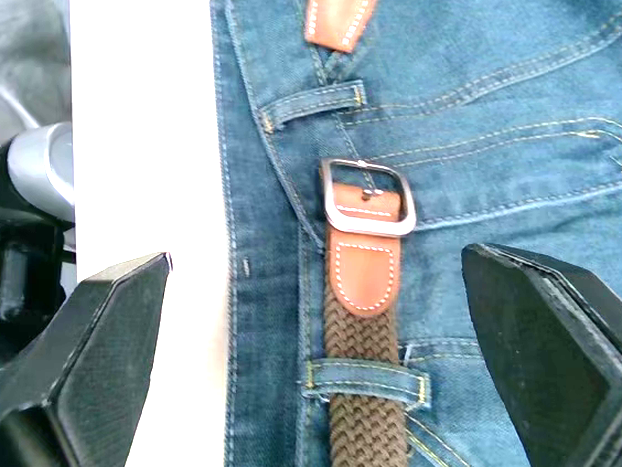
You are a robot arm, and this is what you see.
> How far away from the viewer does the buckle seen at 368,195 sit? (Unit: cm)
19.4 cm
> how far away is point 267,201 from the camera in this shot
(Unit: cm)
20.5 cm
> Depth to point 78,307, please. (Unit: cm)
6.8 cm
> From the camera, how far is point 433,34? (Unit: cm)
24.6 cm
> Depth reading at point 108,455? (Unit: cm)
6.8 cm
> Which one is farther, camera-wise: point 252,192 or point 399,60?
point 399,60
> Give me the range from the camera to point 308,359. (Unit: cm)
17.3 cm
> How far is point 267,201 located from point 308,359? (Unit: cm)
7.5 cm
